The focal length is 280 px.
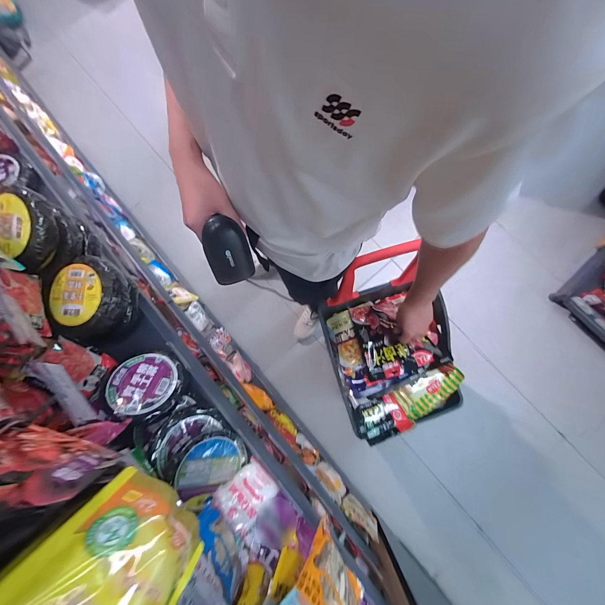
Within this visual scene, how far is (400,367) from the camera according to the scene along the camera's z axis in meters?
0.87

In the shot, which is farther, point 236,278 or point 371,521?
point 371,521

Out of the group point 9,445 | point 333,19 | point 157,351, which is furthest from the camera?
point 157,351

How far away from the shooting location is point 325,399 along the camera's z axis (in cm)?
143.3

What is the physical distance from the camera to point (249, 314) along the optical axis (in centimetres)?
149.9

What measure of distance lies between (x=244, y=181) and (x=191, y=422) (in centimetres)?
63.6

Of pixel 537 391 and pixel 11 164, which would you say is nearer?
pixel 11 164

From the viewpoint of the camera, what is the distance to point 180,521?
30.9 cm

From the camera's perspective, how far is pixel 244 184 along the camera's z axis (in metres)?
0.36

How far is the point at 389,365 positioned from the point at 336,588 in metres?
0.54

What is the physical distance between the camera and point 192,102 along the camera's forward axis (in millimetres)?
303

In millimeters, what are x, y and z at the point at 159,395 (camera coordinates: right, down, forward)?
(-370, 240, 724)

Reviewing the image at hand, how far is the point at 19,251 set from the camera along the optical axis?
2.237ft

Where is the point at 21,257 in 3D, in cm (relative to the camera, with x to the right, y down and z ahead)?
(-67.4, -10.8, 66.9)

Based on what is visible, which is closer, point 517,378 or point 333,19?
point 333,19

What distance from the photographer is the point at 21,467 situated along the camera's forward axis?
285mm

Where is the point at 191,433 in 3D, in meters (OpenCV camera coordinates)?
(-0.285, 0.335, 0.716)

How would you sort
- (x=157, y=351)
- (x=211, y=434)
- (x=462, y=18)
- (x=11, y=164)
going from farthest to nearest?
(x=11, y=164)
(x=157, y=351)
(x=211, y=434)
(x=462, y=18)

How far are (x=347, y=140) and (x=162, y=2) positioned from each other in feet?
0.60

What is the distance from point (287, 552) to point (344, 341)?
21.23 inches

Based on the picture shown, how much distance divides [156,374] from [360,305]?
0.64m

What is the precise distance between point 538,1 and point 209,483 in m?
0.87

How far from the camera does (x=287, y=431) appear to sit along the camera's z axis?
3.706 ft
